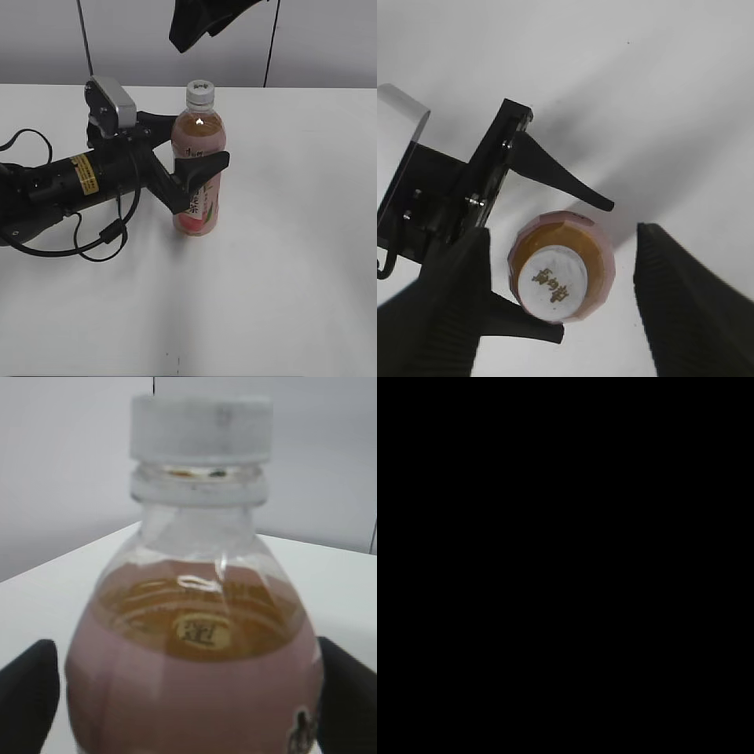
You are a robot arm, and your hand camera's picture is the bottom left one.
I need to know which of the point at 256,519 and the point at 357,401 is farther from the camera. the point at 256,519
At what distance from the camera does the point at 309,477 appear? ~625 millimetres
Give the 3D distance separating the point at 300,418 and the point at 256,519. ~179 millimetres
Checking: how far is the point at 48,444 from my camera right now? ~576 millimetres
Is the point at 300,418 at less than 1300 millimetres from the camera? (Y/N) Y
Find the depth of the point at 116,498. ~717 millimetres
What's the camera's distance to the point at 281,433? ~618 millimetres
